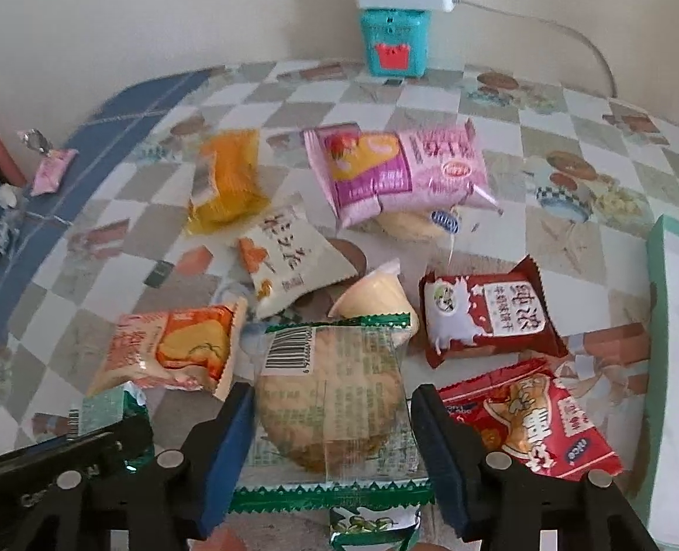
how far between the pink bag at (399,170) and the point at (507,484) About 15.5 centimeters apart.
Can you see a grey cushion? No.
